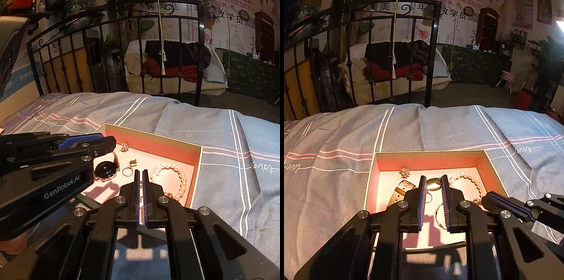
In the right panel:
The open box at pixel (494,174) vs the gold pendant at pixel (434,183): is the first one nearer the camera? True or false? false
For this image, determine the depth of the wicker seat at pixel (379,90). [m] The depth of the wicker seat at pixel (379,90) is 1.099m.
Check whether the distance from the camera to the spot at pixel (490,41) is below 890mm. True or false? false
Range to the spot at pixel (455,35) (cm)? The camera is separated from the spot at pixel (455,35) by 198.2cm.
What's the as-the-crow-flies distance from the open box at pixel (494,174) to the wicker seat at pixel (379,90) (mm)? The open box at pixel (494,174) and the wicker seat at pixel (379,90) are 1164mm apart.
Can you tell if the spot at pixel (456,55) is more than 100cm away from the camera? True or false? true
